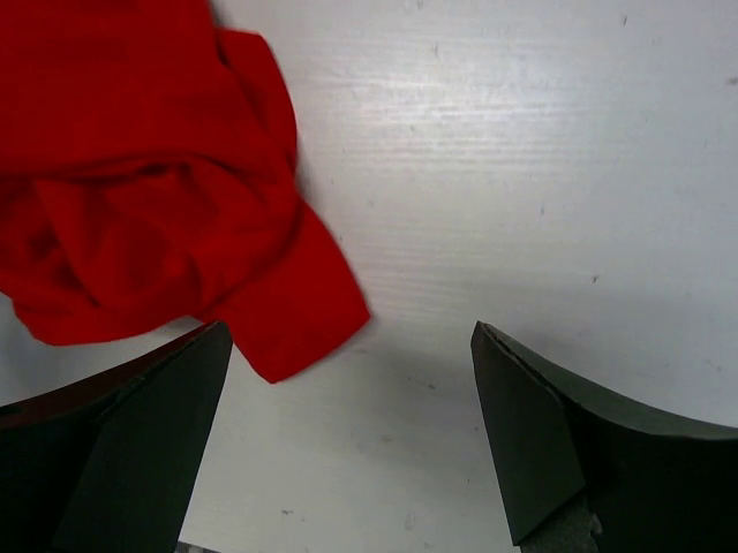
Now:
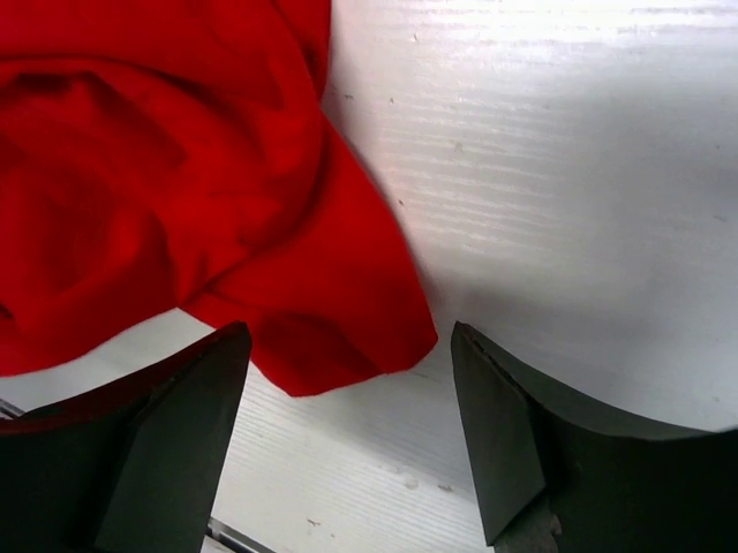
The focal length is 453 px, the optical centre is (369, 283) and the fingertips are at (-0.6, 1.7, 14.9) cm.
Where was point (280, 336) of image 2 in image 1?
[268, 334]
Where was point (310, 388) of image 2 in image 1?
[285, 373]
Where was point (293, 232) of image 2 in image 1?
[277, 260]
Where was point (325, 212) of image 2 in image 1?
[298, 247]
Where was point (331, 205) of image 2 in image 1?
[301, 242]
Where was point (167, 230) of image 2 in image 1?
[196, 260]
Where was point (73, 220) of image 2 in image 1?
[145, 252]
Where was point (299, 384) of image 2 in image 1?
[277, 372]
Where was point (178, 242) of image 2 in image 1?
[206, 266]
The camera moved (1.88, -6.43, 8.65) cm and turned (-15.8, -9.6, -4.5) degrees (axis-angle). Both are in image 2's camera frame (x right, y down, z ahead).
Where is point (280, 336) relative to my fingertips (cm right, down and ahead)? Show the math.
Match in image 1: (268, 334)
Lens distortion: small
Corrected for the turn = (268, 334) rotated by (15.8, 9.6, 4.5) degrees = (347, 203)
Parallax in y = 203 - 336 = -133 px
Pixels from centre = 203 - 283 = -80 px
Depth = (focal length × move down - pixels from centre × move ahead) / parallax = (453 × (-6.43) - (-80) × 8.65) / (-133) = (-2912.79 - (-692)) / (-133) = -2220.79 / (-133) = 16.7 cm
Right of the camera = (x - centre x) × depth / focal length = (280 - 369) × 16.7 / 453 = -3.3 cm
Down from the camera = (y - centre y) × depth / focal length = (336 - 283) × 16.7 / 453 = 2.0 cm
From the fingertips = (right, down, depth) - fingertips = (-3.3, 2.0, 16.7) - (-0.6, 1.7, 14.9) = (-2.7, 0.3, 1.8) cm
Between the fingers? maybe
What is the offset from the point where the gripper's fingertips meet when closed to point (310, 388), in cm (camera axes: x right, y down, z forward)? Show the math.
Match in image 1: (285, 373)
Lens distortion: small
Corrected for the turn = (285, 373) rotated by (15.8, 9.6, 4.5) degrees = (361, 243)
Parallax in y = 243 - 388 = -145 px
Pixels from centre = 243 - 283 = -40 px
Depth = (focal length × move down - pixels from centre × move ahead) / parallax = (453 × (-6.43) - (-40) × 8.65) / (-145) = (-2912.79 - (-346)) / (-145) = -2566.79 / (-145) = 17.7 cm
Right of the camera = (x - centre x) × depth / focal length = (310 - 369) × 17.7 / 453 = -2.3 cm
Down from the camera = (y - centre y) × depth / focal length = (388 - 283) × 17.7 / 453 = 4.1 cm
From the fingertips = (right, down, depth) - fingertips = (-2.3, 4.1, 17.7) - (-0.6, 1.7, 14.9) = (-1.7, 2.4, 2.8) cm
Between the fingers? no
